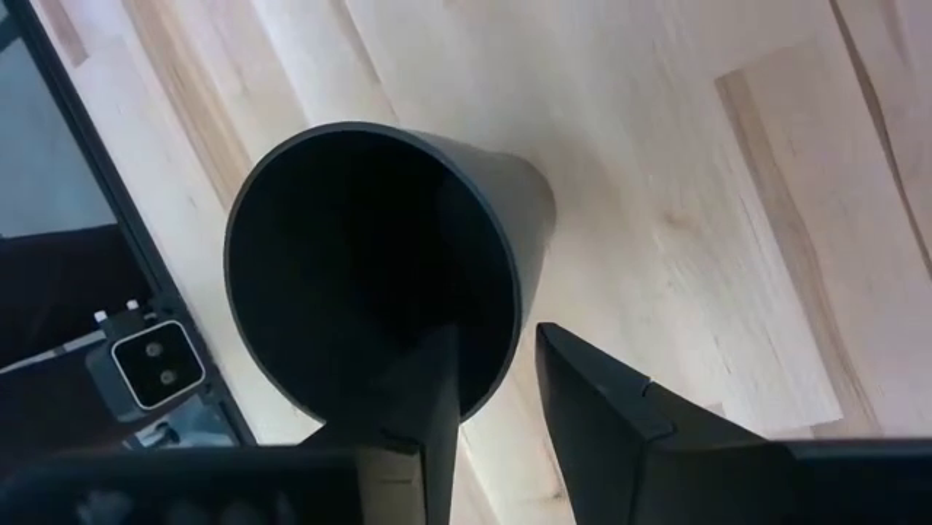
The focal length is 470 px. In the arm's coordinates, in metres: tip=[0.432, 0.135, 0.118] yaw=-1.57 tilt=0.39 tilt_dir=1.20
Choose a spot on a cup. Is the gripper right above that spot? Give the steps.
Cup: at (372, 263)
Spot straight below the gripper: (583, 246)
Gap right in the image ≈ -0.071 m
Gap up in the image ≈ 0.001 m
Image right, in the arm's axes = (cos(yaw), sin(yaw)) = (cos(-1.57), sin(-1.57)) = (0.001, -1.000)
Image up, in the arm's axes = (-sin(yaw), cos(yaw)) = (1.000, 0.001)
Move = gap right · image right + gap up · image up = -0.071 · (0.001, -1.000) + 0.001 · (1.000, 0.001) = (0.001, 0.071) m
Goal = tip + move = (0.432, 0.135) + (0.001, 0.071) = (0.433, 0.206) m
Distance to move = √(0.001² + 0.071²) = 0.071 m
Lined up (within 0.02 m)? 0.071 ≥ 0.02, so no
